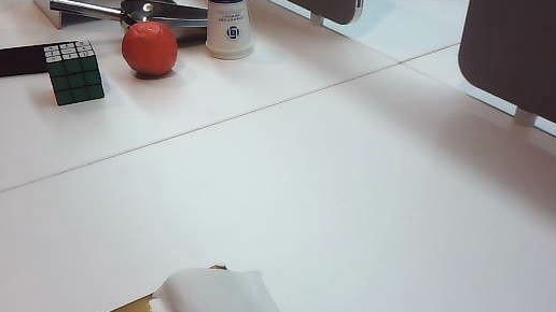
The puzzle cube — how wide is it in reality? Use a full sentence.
Measured across, the puzzle cube comes to 57 millimeters.
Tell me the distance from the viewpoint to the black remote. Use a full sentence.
The distance from the camera to the black remote comes out to 712 millimeters.
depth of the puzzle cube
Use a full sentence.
The z-distance from the camera to the puzzle cube is 607 millimeters.
